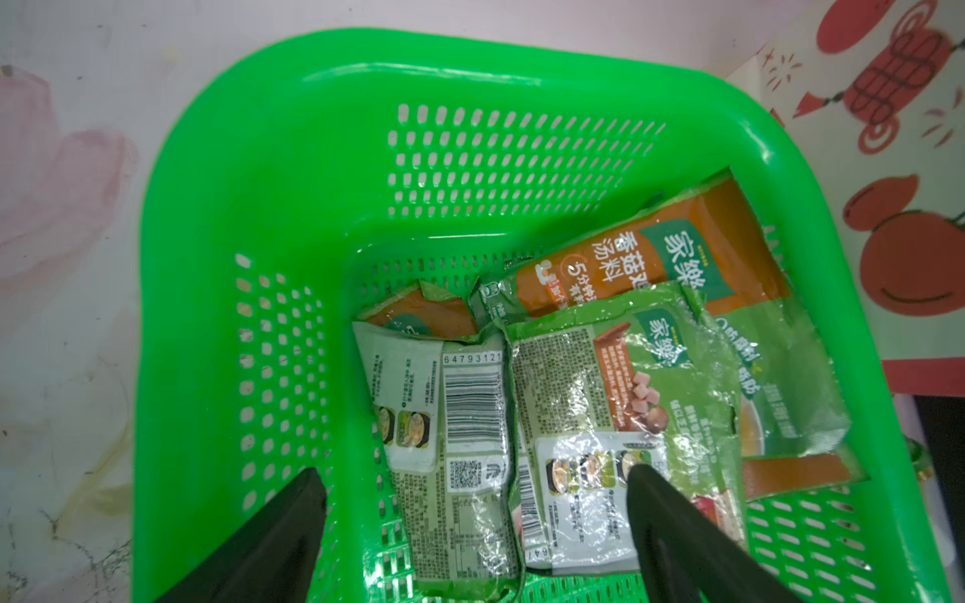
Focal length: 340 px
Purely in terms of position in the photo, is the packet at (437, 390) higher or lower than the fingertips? higher
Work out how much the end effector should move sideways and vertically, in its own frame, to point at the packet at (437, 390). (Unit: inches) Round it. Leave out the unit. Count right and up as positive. (-1, -1)
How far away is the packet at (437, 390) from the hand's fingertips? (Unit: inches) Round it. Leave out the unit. 3
